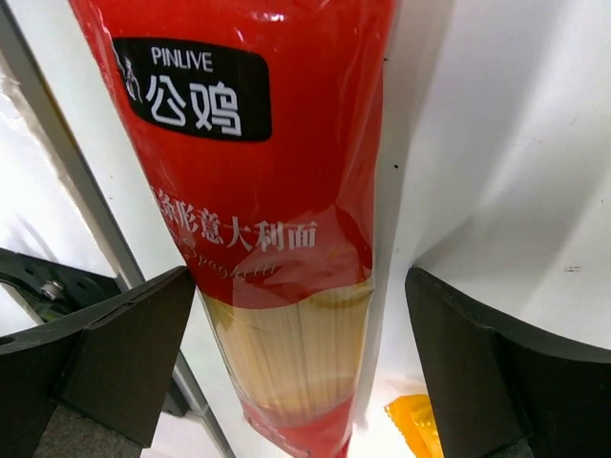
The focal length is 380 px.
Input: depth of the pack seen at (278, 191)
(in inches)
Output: ~3.8 in
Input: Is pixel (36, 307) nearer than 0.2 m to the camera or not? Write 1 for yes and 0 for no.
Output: 0
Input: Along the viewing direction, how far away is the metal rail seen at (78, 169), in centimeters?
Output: ~16.7 cm
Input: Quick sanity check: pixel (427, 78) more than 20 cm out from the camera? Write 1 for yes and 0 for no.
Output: 0
